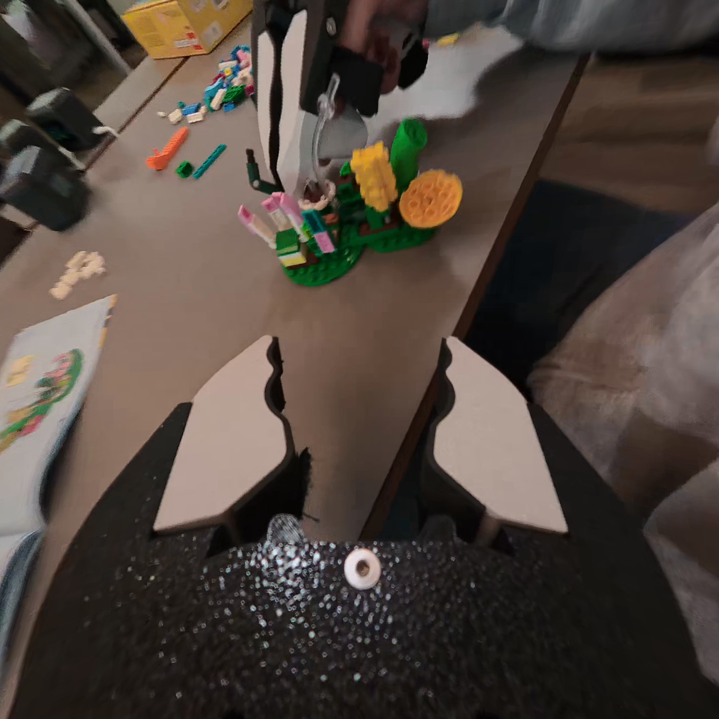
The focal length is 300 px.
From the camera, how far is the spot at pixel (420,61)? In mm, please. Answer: 220mm
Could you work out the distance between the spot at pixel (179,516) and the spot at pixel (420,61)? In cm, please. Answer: 30.6cm
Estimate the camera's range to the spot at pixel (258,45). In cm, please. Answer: 19.6cm
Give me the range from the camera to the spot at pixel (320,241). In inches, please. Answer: 7.4in
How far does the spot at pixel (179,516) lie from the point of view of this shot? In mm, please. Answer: 60mm
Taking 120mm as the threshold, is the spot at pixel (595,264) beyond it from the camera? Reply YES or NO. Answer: YES
